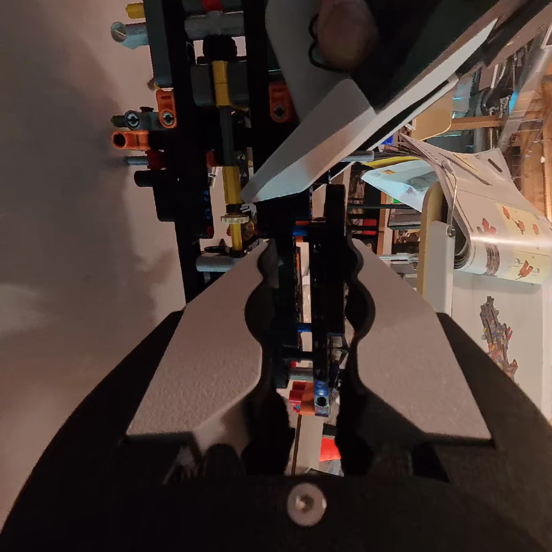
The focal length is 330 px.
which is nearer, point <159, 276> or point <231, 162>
Point <231, 162>

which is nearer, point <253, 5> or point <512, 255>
Point <253, 5>

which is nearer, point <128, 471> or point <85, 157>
Point <128, 471>

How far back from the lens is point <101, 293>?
16.7 cm

